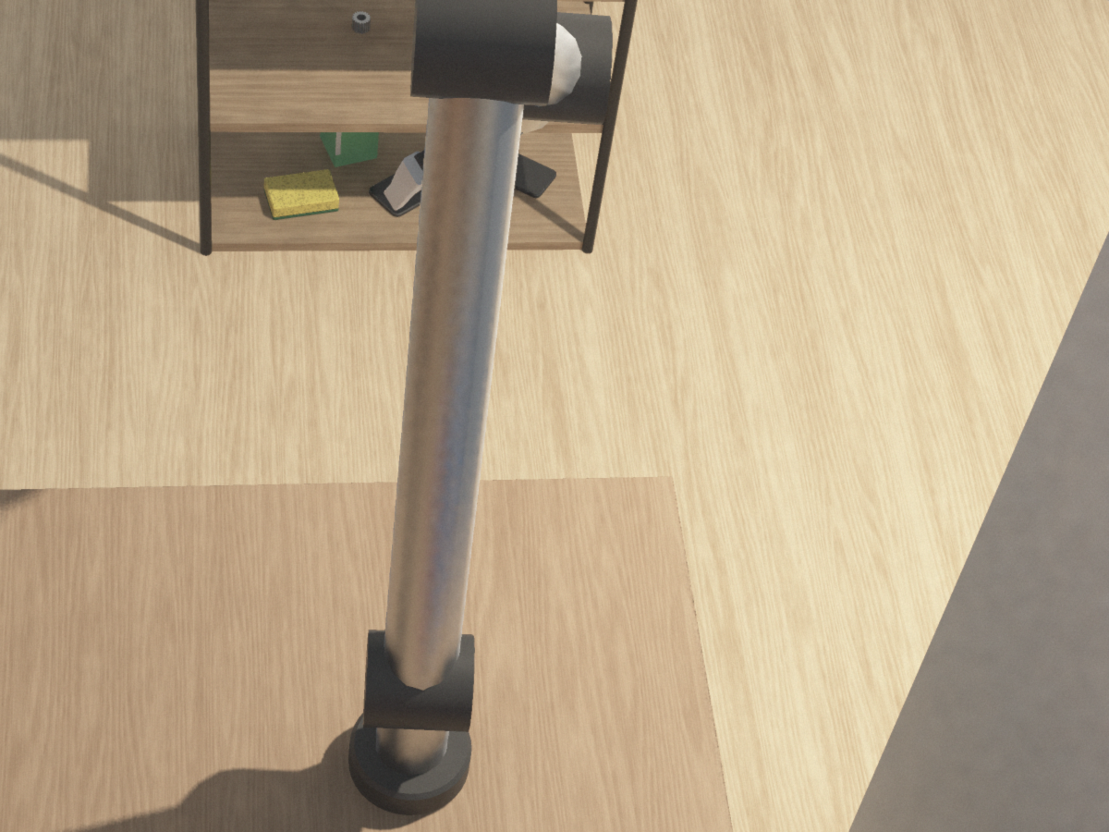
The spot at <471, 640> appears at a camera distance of 193 cm.
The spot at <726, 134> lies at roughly 385 cm from the camera.
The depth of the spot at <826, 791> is 308 cm.
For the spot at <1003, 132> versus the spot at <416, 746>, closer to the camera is the spot at <416, 746>.
